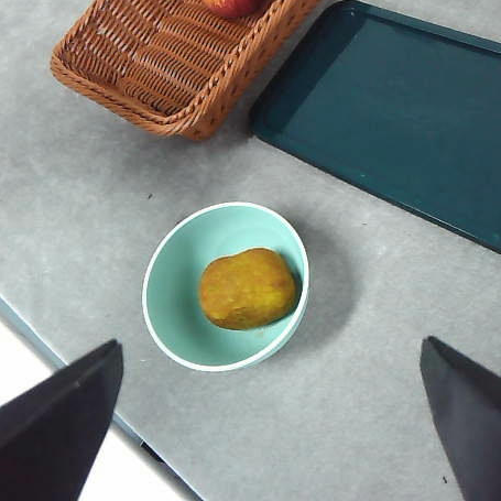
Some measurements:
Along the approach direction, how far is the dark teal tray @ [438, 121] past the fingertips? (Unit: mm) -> 299 millimeters more.
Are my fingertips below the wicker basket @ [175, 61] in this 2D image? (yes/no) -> Yes.
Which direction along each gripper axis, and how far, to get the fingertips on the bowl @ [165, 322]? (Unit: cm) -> The hand-frame displacement from the fingertips to the bowl @ [165, 322] is 7.9 centimeters to the left, 12.1 centimeters down and 21.5 centimeters forward.
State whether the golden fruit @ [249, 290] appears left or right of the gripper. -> That's left.
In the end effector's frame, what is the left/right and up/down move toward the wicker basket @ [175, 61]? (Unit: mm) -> The gripper should go 96 millimeters to the left and 54 millimeters up.
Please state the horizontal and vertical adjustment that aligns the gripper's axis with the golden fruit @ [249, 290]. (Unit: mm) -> In the gripper's frame, pointing the fingers straight at the golden fruit @ [249, 290] calls for a shift of 16 millimeters to the left and 86 millimeters down.
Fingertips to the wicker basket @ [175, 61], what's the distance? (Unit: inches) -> About 17.3 inches.
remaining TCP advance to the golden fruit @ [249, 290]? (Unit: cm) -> That'd be 20.0 centimeters.
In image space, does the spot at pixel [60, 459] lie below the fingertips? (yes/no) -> Yes.
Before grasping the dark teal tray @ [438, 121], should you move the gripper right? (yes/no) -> yes
